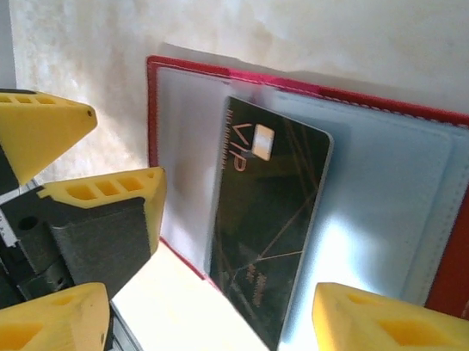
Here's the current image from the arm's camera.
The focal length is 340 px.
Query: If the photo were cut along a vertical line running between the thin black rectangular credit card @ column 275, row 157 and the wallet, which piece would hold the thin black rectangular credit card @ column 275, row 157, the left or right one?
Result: Left
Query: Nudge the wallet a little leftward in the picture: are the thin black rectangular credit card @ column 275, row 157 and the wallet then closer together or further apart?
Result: Closer together
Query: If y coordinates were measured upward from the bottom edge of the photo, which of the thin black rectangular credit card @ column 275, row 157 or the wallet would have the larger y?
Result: The thin black rectangular credit card
